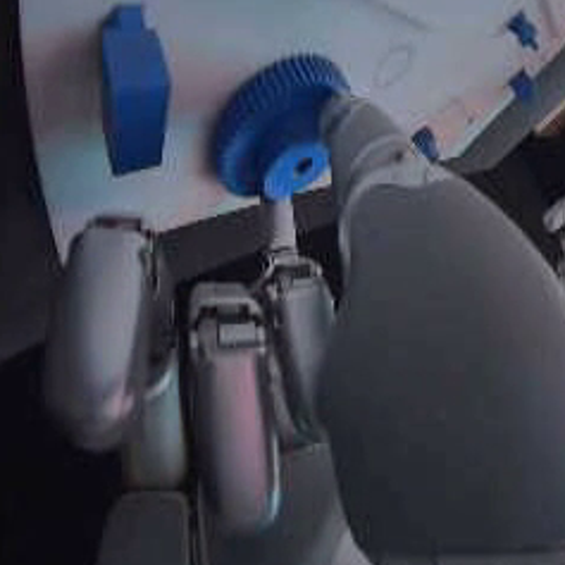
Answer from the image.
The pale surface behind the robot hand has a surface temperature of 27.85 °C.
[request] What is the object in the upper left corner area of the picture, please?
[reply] It is an upright blue block-like piece with a narrower top.
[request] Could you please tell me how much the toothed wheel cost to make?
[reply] I'm afraid the photo can't show what it cost to make.
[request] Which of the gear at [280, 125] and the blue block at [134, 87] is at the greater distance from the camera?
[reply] The gear is farther.
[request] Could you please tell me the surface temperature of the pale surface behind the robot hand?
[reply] It is 27.85 °C.
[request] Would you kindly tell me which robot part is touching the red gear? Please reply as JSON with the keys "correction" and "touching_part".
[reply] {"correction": "The gear is blue, not red.", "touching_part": "robot fingers"}
